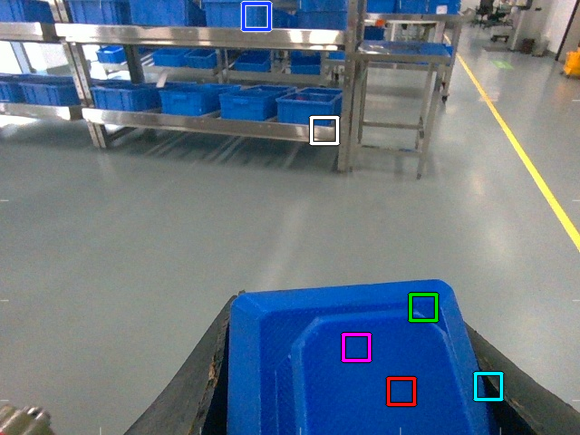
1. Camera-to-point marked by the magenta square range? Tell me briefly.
Estimated at 0.064 meters.
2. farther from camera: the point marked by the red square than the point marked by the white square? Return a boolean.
False
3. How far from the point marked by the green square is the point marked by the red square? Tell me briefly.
Somewhere around 0.016 meters.
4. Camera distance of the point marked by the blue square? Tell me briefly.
Its depth is about 2.112 meters.
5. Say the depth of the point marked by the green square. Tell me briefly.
0.069 meters.
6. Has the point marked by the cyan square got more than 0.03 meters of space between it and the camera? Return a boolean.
True
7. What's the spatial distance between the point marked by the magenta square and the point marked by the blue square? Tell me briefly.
2.411 meters or so.
